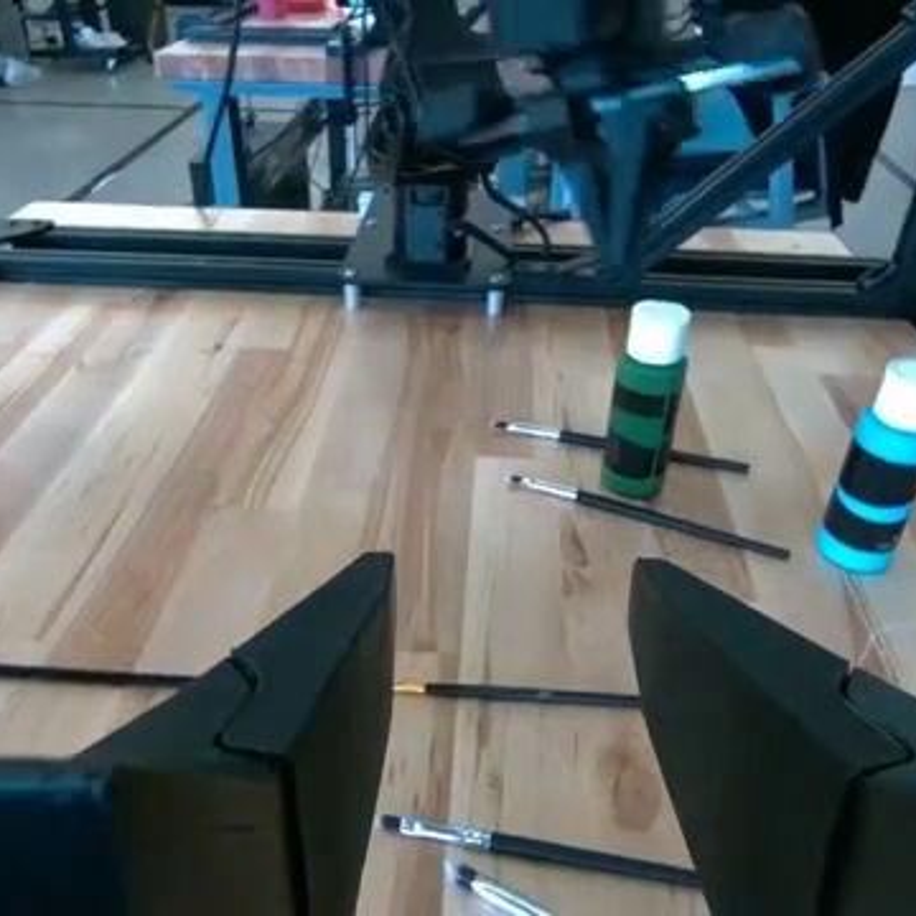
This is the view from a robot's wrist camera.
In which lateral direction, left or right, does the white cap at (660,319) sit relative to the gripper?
Right
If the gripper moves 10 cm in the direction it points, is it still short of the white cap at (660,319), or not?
Yes
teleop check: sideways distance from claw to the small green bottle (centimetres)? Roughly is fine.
Right: 9 cm
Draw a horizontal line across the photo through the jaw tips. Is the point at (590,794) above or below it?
Below
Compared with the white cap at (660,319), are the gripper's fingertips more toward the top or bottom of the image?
Bottom
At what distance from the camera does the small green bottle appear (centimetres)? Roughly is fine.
About 39 cm
